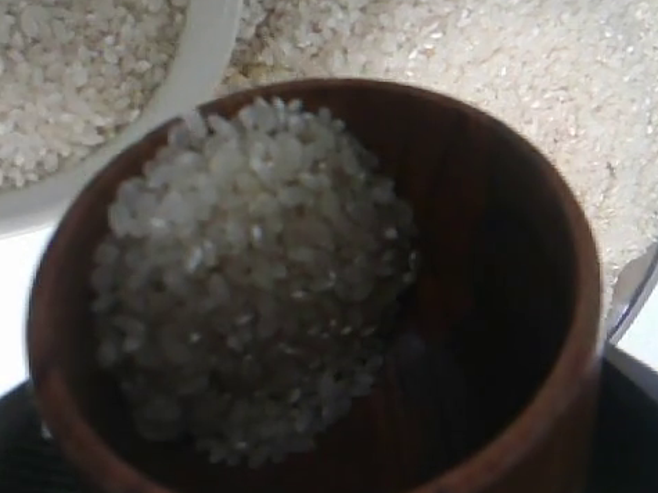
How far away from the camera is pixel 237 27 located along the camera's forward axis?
0.167m

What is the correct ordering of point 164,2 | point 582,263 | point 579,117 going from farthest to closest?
point 579,117 → point 164,2 → point 582,263

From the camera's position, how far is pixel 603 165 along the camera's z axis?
26.0 centimetres

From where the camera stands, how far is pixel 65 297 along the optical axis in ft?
0.309

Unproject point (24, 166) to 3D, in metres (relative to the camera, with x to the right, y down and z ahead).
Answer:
(-0.071, -0.019, 0.159)

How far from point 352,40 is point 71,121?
0.077 metres

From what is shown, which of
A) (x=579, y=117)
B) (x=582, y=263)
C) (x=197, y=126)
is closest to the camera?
(x=582, y=263)

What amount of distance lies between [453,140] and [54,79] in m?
0.096

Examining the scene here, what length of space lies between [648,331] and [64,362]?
35.7 centimetres

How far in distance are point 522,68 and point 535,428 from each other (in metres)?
0.173

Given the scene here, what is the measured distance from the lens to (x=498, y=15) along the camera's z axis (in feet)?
0.675

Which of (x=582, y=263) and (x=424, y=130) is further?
(x=424, y=130)

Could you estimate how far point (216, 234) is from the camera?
100 millimetres

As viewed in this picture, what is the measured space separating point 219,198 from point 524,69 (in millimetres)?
152

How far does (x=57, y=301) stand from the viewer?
9.2cm

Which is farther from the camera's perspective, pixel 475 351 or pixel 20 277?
pixel 20 277

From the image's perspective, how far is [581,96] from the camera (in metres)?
0.241

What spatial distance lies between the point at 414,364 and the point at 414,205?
0.032m

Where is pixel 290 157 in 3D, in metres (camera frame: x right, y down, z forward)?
(-0.006, -0.014, 0.107)

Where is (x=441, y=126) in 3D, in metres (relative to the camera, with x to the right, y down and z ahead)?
(0.018, -0.020, 0.112)

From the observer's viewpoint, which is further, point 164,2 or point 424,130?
point 164,2

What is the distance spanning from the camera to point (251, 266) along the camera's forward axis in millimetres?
101

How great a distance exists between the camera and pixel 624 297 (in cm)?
30.2
